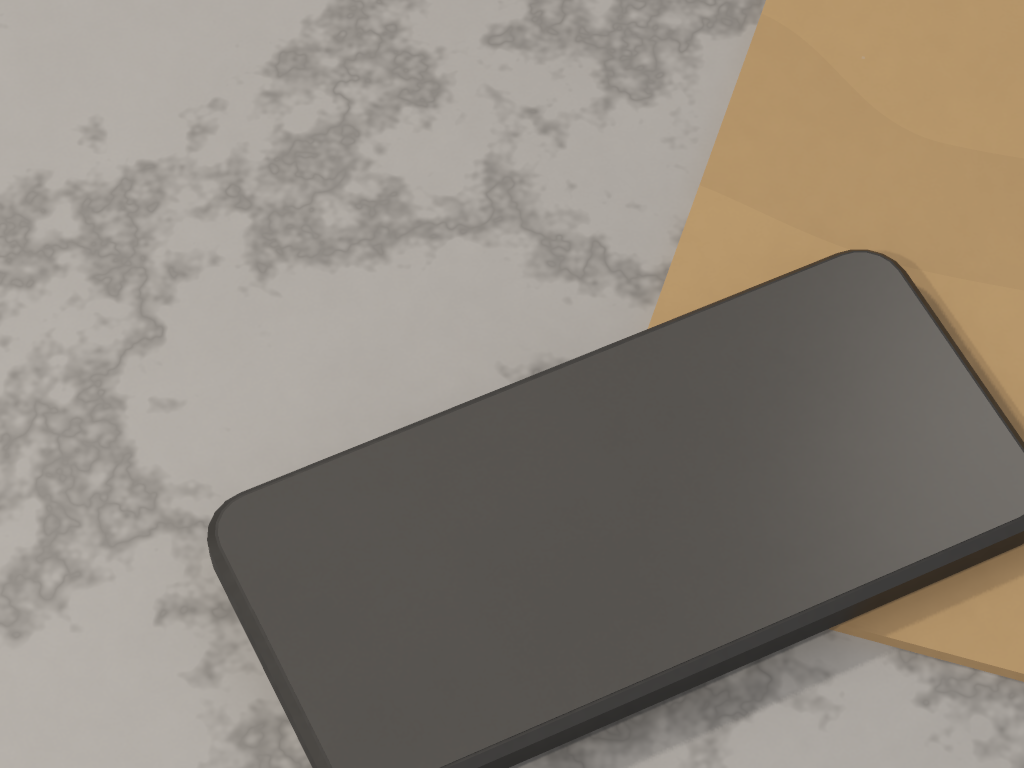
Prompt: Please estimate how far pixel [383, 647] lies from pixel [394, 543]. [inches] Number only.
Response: 0.8

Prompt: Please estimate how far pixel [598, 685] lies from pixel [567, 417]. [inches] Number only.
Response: 2.2

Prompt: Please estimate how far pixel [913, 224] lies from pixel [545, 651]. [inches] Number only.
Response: 4.8

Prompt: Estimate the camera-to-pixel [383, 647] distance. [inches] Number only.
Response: 20.7

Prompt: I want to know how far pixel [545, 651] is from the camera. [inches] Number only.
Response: 20.7

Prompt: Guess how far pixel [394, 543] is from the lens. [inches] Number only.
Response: 21.2

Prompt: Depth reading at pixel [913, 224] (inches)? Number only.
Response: 23.1

